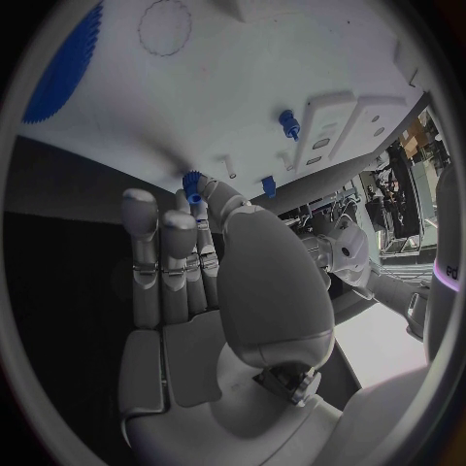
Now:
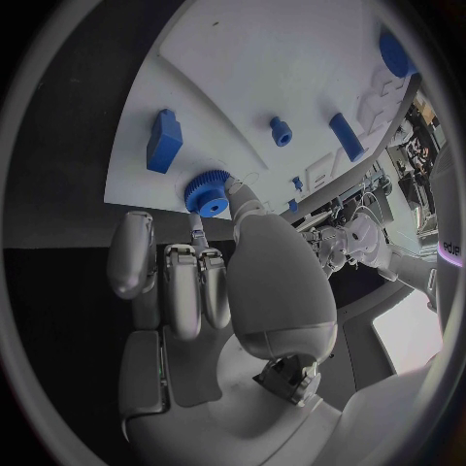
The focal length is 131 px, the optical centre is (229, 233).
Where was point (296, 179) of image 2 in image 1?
[288, 114]
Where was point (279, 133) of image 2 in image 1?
moved
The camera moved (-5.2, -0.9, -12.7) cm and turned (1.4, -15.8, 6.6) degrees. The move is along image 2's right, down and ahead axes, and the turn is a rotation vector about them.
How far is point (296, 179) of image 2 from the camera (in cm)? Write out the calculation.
Same point in image 1: (288, 114)
Lens distortion: too large to triangulate
Estimated depth ≈ 19.8 cm
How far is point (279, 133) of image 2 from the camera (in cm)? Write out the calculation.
Same point in image 1: it moved, so can't triangulate
Estimated depth ≈ 7.3 cm
